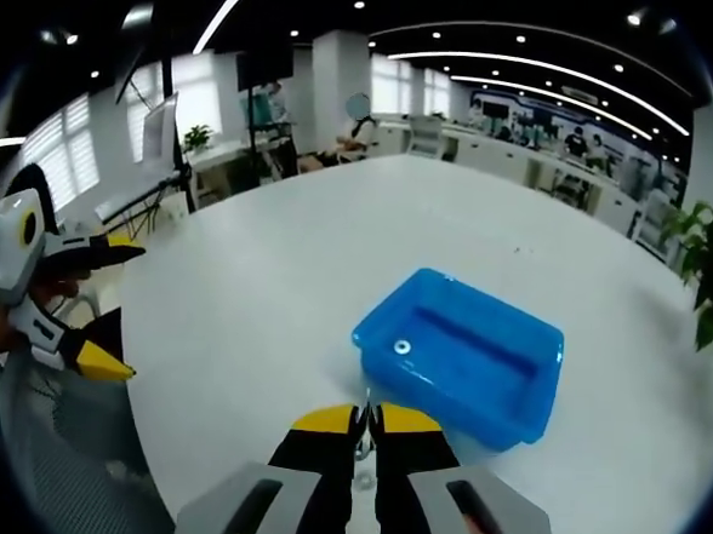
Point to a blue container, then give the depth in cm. (458, 351), 23 centimeters
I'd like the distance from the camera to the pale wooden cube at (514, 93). I can't see the pale wooden cube here.
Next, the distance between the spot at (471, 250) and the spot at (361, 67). 440 centimeters
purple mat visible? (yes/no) no
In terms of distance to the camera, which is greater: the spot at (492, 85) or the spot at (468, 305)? the spot at (492, 85)
